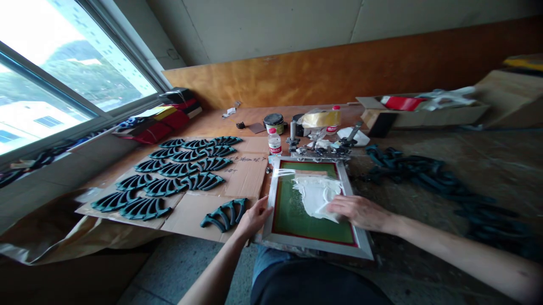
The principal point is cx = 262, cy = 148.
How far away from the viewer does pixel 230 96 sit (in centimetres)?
127.3

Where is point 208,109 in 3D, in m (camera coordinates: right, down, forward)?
(-0.607, -0.581, 1.469)

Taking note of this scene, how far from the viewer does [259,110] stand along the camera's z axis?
1.299m

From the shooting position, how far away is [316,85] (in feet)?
3.426

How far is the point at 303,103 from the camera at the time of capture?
122.0cm

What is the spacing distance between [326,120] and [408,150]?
0.633 meters

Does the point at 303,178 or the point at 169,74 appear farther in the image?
the point at 169,74

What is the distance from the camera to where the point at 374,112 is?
78.0 cm

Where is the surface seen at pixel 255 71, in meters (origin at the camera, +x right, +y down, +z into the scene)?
(-0.054, -0.799, 1.016)

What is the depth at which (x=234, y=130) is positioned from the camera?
3.368 feet

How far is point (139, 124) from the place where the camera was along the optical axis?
934 mm

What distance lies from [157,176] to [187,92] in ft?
3.530

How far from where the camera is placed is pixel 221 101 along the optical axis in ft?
4.422

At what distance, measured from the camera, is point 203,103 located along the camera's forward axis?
1406 millimetres

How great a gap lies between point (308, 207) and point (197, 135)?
0.998 meters

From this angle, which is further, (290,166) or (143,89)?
(143,89)

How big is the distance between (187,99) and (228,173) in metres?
1.174

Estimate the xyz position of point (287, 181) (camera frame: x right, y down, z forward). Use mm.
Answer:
(94, 164, 484)

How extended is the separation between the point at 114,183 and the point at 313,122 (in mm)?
1100

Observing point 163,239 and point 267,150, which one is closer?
point 267,150

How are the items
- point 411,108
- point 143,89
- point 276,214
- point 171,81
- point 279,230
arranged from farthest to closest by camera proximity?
1. point 143,89
2. point 171,81
3. point 411,108
4. point 276,214
5. point 279,230

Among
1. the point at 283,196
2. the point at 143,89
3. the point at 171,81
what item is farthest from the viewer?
the point at 143,89

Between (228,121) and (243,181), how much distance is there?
80.5cm
